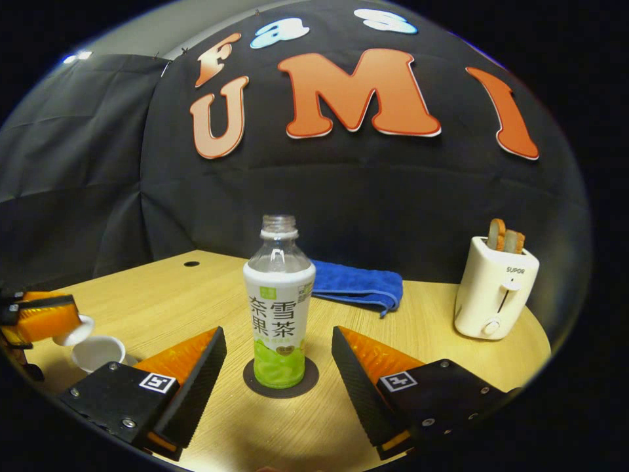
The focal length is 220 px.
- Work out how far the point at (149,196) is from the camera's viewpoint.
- roughly 63 centimeters
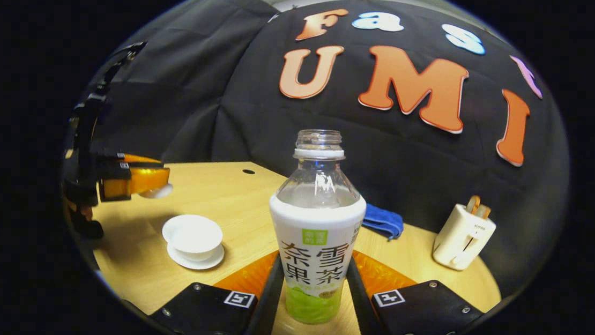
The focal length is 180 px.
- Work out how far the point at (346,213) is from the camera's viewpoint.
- roughly 8 centimeters
